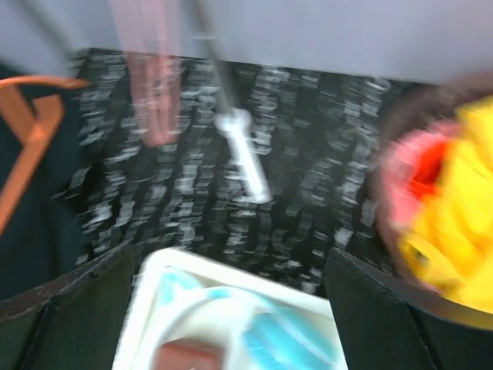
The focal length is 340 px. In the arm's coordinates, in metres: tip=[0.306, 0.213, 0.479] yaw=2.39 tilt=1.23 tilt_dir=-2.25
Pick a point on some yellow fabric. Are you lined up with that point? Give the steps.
Yellow fabric: pixel (450, 247)
Spot straight below the gripper: (267, 296)
Error right in the image ≈ 0.240 m
Error up in the image ≈ 0.076 m
Image right, in the arm's axes = (cos(yaw), sin(yaw)) = (cos(2.39), sin(2.39)) = (-0.731, 0.683)
Image up, in the arm's axes = (-sin(yaw), cos(yaw)) = (-0.683, -0.731)
Move = error right × image right + error up × image up = 0.240 × (-0.731, 0.683) + 0.076 × (-0.683, -0.731) = (-0.227, 0.108) m
Goal = tip + move = (0.306, 0.213) + (-0.227, 0.108) = (0.079, 0.321) m
Distance to move = √((-0.227)² + 0.108²) = 0.251 m
Lined up (within 0.02 m)? 0.251 ≥ 0.02, so no
